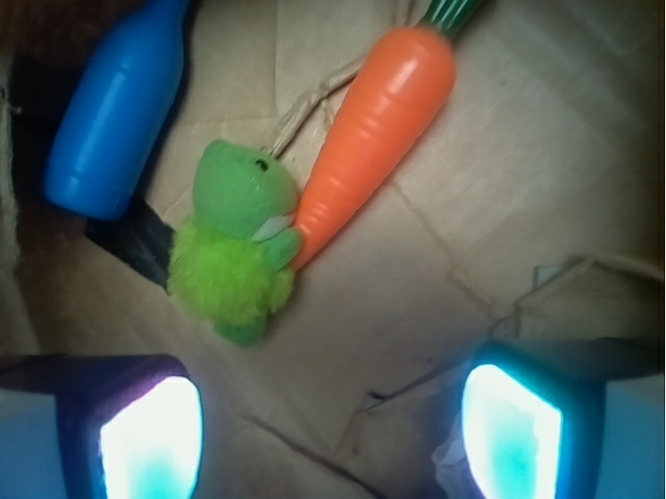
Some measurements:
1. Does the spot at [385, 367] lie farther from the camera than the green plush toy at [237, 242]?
yes
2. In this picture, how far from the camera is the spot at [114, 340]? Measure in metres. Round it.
0.16 metres
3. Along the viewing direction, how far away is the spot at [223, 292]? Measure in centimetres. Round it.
11 centimetres
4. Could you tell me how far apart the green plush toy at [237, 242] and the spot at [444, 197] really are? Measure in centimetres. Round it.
8 centimetres
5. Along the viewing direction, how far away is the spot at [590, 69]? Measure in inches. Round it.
4 inches
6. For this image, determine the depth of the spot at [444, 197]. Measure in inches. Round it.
5 inches
